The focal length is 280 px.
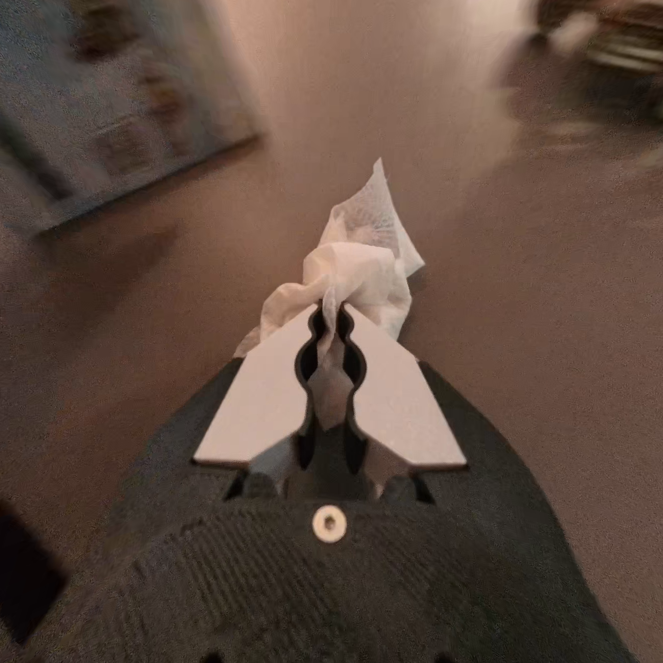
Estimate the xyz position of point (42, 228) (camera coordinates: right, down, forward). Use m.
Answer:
(-0.179, -0.064, 0.173)

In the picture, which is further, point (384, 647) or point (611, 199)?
point (611, 199)

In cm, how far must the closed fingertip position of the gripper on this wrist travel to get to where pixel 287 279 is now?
3.3

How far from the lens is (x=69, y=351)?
0.160m

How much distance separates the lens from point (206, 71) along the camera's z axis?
159 millimetres

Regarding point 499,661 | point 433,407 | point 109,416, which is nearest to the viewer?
point 499,661

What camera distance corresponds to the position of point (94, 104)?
0.491ft

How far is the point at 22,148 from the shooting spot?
148 mm

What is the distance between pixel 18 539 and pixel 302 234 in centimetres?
21.7

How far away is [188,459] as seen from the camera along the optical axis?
0.064m

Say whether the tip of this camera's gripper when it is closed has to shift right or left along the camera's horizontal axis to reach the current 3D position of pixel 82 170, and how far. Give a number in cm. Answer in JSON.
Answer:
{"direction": "left", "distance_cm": 14.6}

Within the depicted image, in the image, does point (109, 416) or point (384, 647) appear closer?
point (384, 647)

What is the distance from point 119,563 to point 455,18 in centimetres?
33.1

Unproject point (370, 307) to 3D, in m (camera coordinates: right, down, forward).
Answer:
(0.019, -0.012, 0.135)

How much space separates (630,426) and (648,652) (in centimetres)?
9.2

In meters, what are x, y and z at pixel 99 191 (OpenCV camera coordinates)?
(-0.143, -0.087, 0.172)

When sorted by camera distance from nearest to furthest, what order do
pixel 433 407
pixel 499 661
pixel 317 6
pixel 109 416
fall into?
pixel 499 661, pixel 433 407, pixel 109 416, pixel 317 6

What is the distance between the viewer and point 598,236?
160 mm

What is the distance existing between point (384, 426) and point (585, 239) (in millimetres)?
177

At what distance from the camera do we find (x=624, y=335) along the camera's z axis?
147 millimetres

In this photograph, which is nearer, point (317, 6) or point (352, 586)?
point (352, 586)

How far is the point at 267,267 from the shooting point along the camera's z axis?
0.167 meters

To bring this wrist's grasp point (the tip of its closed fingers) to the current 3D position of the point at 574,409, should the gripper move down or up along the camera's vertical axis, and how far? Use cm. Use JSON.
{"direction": "down", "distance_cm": 5.4}

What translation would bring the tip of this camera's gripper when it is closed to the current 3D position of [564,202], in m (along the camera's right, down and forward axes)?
(0.139, -0.062, 0.013)

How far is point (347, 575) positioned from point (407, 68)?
0.889 ft

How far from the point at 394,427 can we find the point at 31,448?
197 millimetres

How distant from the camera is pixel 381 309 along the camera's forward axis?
136 mm
